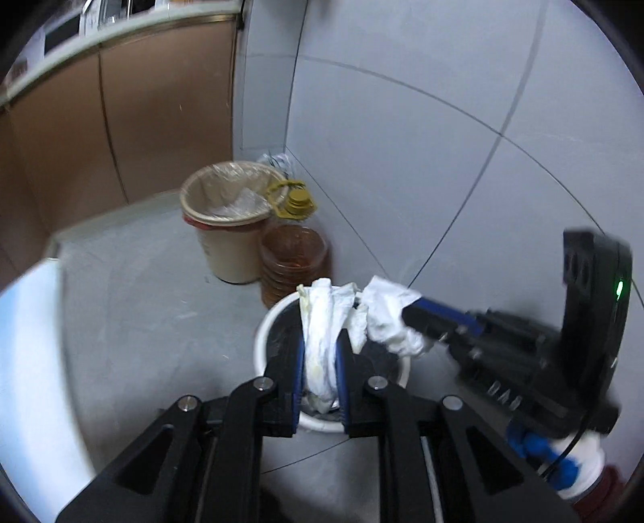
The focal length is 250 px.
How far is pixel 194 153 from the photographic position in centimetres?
74.1

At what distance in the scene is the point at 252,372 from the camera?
0.562 m

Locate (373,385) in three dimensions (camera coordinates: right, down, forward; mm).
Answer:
(18, 38, 75)

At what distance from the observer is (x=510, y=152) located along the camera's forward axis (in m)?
0.174

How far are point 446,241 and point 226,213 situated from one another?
1.838 ft

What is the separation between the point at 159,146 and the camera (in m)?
0.649

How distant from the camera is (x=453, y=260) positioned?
0.290 m

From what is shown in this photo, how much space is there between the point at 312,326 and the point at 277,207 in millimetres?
384

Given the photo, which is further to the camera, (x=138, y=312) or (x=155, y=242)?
(x=155, y=242)

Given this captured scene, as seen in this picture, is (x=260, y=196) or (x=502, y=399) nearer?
(x=502, y=399)

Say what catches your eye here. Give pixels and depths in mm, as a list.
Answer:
- white-rimmed trash bin (267, 326): 370 mm
- crumpled white tissue (320, 322): 130 mm

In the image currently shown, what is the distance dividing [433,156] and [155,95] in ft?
2.660

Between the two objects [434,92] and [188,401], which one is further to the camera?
[434,92]

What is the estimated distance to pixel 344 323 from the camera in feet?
0.444

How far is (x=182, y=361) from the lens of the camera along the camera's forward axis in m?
0.538

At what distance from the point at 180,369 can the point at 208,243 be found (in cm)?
33.3

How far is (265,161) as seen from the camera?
2.285 ft

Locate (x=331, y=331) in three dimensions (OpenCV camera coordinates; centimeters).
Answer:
(0.7, 3.3, 12.9)
